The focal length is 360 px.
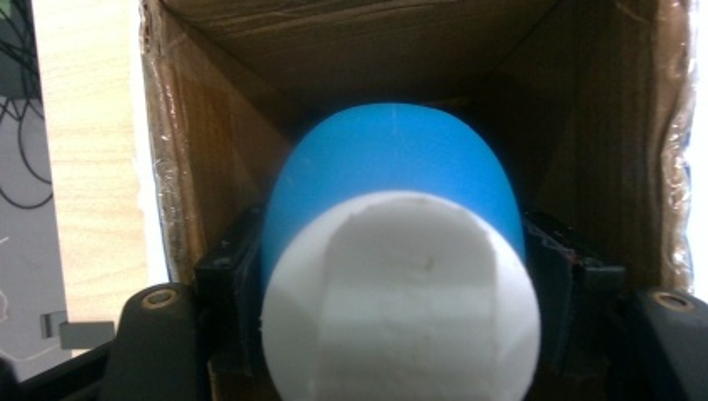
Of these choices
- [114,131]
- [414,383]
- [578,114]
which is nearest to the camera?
[414,383]

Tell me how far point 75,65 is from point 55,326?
0.692ft

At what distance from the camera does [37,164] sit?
104.8 cm

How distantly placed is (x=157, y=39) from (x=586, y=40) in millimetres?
95

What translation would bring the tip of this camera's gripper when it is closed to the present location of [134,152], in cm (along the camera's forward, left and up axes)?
(15.0, 17.0, 4.2)

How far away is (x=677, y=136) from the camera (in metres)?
0.07

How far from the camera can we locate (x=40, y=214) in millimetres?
1067

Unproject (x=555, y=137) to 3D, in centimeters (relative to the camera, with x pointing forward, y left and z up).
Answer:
(8.9, -5.0, 1.6)

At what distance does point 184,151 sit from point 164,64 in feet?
0.06

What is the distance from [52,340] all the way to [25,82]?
41.72 inches

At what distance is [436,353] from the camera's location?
0.06 m

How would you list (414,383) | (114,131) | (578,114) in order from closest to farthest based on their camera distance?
1. (414,383)
2. (578,114)
3. (114,131)

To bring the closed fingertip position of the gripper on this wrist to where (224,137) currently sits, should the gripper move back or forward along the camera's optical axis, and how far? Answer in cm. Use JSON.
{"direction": "back", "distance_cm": 3.3}

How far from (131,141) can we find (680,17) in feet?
0.98

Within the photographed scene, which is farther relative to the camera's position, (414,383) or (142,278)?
(142,278)

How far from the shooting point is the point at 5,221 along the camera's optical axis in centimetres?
107.7

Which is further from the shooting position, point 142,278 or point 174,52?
point 142,278

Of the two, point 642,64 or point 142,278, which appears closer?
point 642,64

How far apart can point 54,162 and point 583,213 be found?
1.124 ft

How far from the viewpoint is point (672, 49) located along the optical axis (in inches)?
2.57

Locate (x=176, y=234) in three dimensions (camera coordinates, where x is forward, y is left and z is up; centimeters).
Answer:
(6.7, 3.3, -0.6)

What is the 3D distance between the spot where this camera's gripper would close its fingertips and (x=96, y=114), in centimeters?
26.3

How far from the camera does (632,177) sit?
6.5 centimetres

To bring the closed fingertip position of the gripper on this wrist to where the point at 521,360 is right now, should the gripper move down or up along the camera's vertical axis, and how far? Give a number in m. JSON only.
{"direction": "down", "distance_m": 0.019}

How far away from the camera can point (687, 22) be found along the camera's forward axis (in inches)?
2.50

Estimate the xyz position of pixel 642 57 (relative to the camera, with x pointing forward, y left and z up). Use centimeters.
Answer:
(7.1, -5.7, 2.8)

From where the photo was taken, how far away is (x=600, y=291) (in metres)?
0.07
